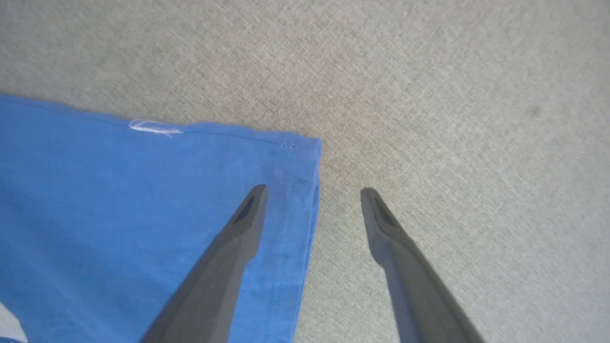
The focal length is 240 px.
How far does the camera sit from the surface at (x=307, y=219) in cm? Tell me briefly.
Looks like 13.8 cm.
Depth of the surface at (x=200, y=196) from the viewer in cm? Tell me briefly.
It's 13.4 cm away.
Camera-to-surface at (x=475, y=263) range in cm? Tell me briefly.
15.3 cm.
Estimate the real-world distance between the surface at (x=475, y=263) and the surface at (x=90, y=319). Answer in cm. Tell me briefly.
Estimated: 24.8 cm.
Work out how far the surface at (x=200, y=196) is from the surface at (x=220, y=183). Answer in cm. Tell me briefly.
I get 1.4 cm.
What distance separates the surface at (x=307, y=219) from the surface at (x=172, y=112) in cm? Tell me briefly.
I'd say 9.4 cm.
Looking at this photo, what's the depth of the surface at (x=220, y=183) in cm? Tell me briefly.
The depth is 13.3 cm.
